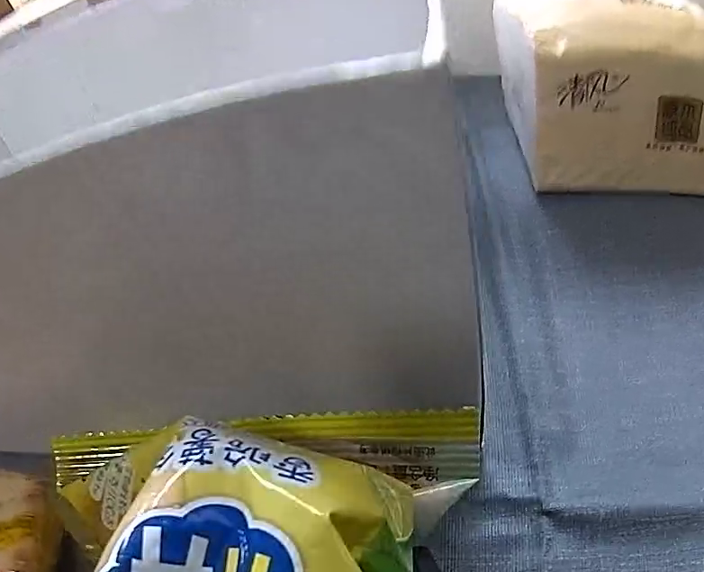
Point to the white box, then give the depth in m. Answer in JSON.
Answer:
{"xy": [147, 247], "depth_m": 0.108}

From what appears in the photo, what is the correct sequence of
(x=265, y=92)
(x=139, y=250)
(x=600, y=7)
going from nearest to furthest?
1. (x=265, y=92)
2. (x=139, y=250)
3. (x=600, y=7)

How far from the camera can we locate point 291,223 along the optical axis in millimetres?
102

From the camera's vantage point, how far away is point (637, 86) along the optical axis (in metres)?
0.199

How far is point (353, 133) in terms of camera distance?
0.287 feet

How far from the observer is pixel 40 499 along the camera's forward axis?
15.4 centimetres

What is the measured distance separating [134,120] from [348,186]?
0.039 metres

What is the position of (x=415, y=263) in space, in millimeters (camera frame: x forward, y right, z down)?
(106, 12, -5)

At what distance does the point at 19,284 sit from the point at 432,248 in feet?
0.313

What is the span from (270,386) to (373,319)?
38 mm

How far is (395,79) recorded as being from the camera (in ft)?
0.264

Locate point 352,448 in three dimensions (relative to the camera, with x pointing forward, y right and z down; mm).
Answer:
(127, 0, 38)

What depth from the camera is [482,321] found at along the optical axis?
7.77 inches

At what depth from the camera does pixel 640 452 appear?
5.87 inches

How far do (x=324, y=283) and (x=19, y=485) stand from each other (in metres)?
0.135

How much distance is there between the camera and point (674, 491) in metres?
0.137

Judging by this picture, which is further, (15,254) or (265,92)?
(15,254)

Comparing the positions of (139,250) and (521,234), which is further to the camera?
(521,234)
